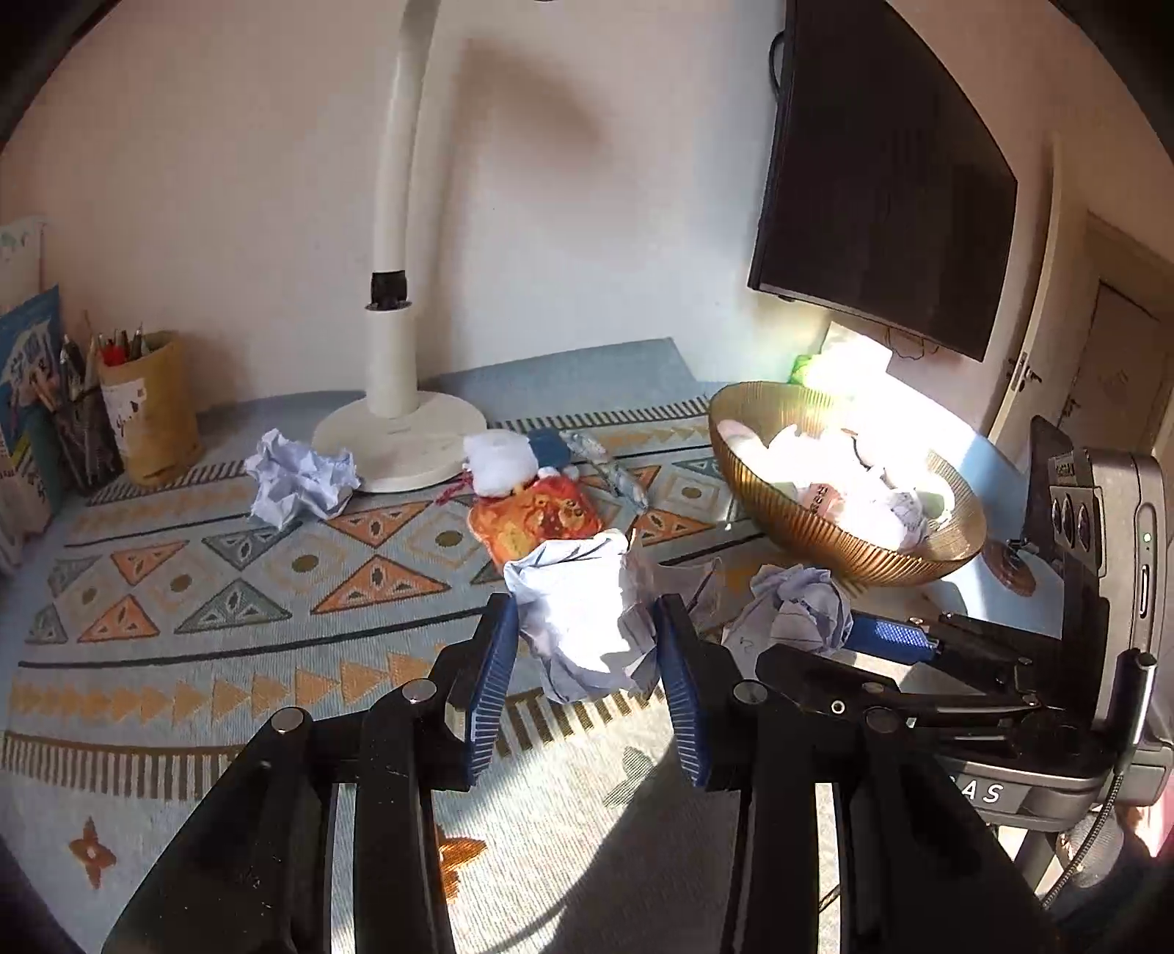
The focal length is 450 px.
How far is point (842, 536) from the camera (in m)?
0.228
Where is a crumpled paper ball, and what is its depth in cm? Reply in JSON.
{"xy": [582, 615], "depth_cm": 11.5}
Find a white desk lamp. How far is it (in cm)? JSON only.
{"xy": [400, 433], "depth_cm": 35.6}
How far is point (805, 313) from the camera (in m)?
0.609
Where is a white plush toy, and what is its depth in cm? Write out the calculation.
Pixel: (502, 455)
Edges: (468, 471), (533, 452)
Size in pixels = √((533 − 468)² + (471 − 452)²) = 68 px
Actual size ≈ 4.9 cm
Depth = focal length × actual size / size in pixels = 450 × 4.9 / 68 = 32.4 cm
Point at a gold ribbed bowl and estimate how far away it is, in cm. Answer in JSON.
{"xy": [823, 538], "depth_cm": 24.1}
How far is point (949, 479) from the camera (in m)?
0.323
